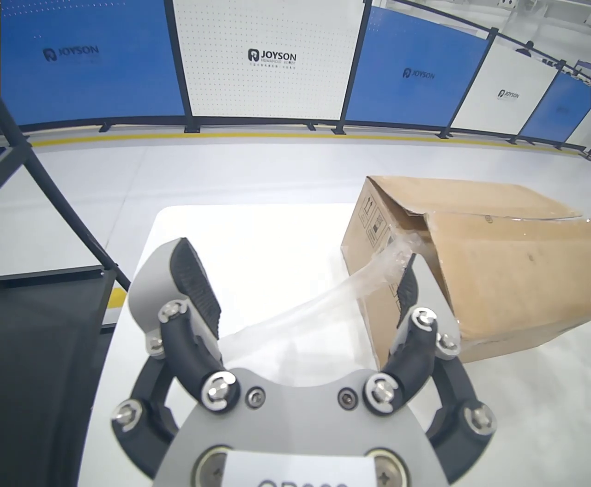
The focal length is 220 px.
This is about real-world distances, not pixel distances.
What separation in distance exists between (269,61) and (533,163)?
3308mm

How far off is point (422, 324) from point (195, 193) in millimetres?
1613

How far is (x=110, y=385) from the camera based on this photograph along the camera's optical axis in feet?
0.806

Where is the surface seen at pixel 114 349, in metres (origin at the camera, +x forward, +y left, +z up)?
(0.272, 0.242, -0.138)

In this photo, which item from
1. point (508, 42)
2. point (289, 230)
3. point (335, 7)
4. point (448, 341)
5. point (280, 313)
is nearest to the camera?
point (448, 341)

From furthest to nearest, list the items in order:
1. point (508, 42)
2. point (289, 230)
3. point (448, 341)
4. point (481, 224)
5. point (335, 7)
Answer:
point (508, 42) → point (335, 7) → point (289, 230) → point (481, 224) → point (448, 341)

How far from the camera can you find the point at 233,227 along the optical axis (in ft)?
1.465

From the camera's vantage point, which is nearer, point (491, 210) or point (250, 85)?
point (491, 210)

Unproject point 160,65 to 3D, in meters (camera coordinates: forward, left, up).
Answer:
(1.633, 1.101, 1.399)

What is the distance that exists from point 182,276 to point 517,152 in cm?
407.7

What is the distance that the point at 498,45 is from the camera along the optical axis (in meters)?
1.892

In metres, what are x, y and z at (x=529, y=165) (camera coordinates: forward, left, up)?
(2.458, -2.776, 0.951)

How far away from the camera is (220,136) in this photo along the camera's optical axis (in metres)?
2.038

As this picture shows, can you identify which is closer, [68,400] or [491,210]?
[491,210]

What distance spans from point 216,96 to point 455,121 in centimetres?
260.4

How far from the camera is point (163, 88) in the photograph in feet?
5.742

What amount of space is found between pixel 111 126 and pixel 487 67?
3742 millimetres

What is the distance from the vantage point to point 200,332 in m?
0.081

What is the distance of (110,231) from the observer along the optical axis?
115.1 cm

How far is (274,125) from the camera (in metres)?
2.254

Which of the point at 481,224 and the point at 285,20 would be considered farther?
the point at 285,20

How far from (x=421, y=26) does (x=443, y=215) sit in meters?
2.539

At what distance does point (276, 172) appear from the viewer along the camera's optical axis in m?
1.745
